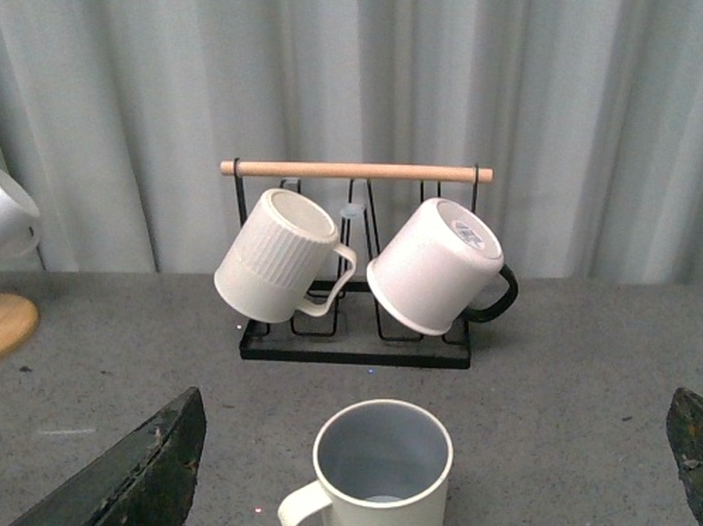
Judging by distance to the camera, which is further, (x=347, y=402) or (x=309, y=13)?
(x=309, y=13)

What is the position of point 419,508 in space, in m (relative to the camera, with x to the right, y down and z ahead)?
(0.038, 0.137, 0.307)

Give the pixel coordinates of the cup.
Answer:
[374, 501]

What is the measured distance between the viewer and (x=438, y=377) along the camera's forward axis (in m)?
0.528

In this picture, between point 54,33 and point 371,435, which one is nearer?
point 371,435

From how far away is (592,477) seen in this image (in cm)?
41.8

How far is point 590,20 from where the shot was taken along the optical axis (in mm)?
546

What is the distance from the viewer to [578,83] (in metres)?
0.580

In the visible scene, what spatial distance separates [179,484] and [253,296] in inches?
16.04

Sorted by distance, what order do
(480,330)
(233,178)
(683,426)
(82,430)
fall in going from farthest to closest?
(480,330)
(233,178)
(82,430)
(683,426)

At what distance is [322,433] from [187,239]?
42.8 cm

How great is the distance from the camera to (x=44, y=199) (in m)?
0.672

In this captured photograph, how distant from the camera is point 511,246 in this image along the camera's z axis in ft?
2.321

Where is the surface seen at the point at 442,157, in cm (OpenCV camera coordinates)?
(10.4, -12.0, 63.9)

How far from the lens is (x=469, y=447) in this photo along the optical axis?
1.476 ft

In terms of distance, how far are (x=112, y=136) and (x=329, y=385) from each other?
366 millimetres

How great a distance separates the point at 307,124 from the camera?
2.086 feet

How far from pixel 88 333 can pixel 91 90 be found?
0.253 m
